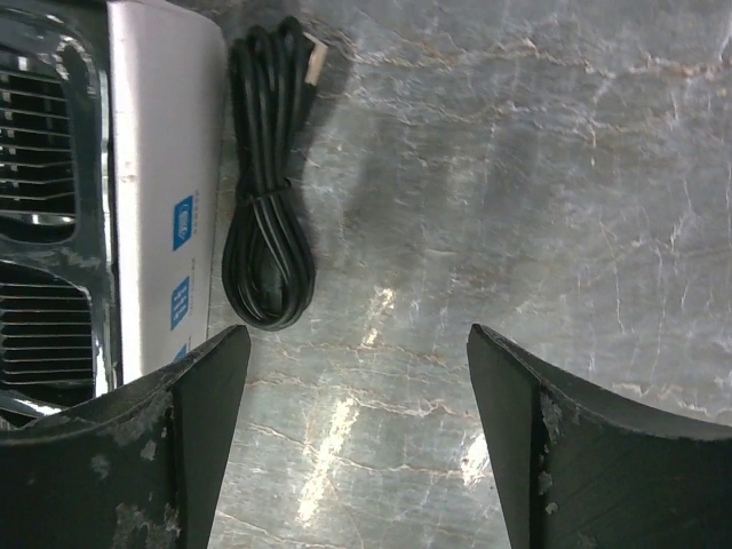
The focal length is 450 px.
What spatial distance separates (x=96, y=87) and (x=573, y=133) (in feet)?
0.478

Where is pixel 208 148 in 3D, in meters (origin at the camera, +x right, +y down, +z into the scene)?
(-0.053, -0.044, 0.152)

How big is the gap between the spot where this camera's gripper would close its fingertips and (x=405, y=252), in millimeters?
46

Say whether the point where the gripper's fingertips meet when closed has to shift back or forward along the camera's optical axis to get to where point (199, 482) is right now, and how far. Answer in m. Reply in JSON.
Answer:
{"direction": "back", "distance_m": 0.044}

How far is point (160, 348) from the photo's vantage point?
147mm

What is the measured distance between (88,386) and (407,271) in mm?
121

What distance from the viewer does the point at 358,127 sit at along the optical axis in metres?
0.160

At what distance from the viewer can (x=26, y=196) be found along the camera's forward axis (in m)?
0.122

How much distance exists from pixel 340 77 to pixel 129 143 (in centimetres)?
7.6

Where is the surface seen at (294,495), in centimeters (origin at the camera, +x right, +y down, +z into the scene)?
(-3.7, 11.8, 23.9)

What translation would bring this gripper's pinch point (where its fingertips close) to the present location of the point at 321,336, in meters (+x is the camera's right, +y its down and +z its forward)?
(-0.017, 0.006, 0.048)

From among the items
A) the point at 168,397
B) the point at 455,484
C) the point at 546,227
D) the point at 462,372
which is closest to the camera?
the point at 168,397

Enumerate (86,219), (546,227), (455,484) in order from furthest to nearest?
(455,484), (546,227), (86,219)

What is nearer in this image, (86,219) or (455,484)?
(86,219)

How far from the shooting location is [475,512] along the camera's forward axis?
235mm

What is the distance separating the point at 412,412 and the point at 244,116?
0.482 feet

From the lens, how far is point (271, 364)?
204 millimetres

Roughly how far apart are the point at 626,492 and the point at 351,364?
0.479ft

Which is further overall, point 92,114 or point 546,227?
point 546,227

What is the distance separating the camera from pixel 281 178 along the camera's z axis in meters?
0.159

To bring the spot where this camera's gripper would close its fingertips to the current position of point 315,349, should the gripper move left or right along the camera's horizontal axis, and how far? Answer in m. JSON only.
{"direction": "left", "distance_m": 0.020}

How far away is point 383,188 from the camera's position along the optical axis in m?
0.168

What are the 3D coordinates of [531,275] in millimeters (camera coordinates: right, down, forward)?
(67, 0, 178)

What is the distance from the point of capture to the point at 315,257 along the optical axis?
18.1 cm

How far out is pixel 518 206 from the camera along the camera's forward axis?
0.549ft

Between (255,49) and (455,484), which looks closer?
(255,49)

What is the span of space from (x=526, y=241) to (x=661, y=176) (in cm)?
5.1
